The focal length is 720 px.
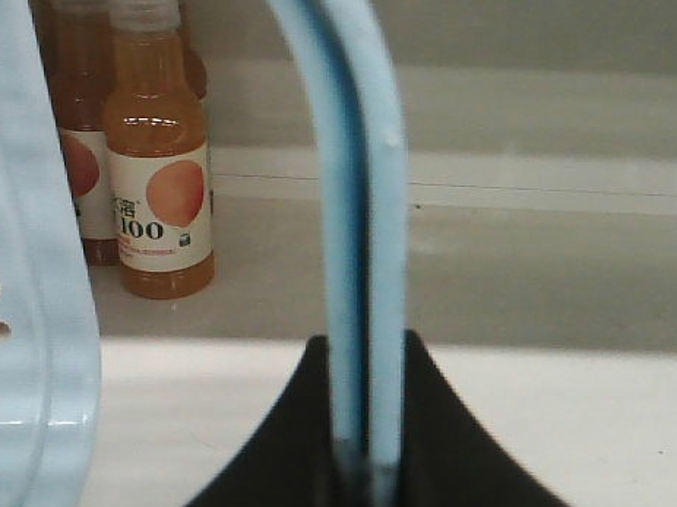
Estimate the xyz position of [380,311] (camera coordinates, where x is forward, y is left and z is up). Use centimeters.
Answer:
(9.2, -0.5, -0.7)

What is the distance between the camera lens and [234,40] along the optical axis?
0.550 m

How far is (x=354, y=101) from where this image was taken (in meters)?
0.086

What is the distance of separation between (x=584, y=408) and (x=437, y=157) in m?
0.285

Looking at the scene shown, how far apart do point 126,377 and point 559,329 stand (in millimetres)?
266

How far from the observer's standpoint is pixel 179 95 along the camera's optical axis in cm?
44.0

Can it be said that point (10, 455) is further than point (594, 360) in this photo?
No

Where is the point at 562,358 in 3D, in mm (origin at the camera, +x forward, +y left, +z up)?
(441, -136, -64)

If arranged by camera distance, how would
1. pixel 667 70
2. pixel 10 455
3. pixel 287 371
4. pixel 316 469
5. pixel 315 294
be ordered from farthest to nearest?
1. pixel 667 70
2. pixel 315 294
3. pixel 287 371
4. pixel 10 455
5. pixel 316 469

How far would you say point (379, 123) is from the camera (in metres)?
0.086

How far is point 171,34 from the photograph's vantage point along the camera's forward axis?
0.430 meters

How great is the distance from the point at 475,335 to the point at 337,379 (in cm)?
37.1

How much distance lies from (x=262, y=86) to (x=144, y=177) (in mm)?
168

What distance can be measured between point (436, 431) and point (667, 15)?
0.562m

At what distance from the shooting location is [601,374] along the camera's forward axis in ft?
1.409

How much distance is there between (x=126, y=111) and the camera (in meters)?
0.432

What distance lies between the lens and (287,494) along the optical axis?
0.077m

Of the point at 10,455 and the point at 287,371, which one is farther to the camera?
the point at 287,371

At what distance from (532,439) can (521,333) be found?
0.090 m

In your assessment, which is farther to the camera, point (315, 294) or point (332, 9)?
point (315, 294)

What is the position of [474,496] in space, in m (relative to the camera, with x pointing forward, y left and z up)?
(0.072, -0.013, -0.023)

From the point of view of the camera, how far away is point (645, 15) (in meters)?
0.547

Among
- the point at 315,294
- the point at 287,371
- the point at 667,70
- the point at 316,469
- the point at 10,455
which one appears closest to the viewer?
the point at 316,469
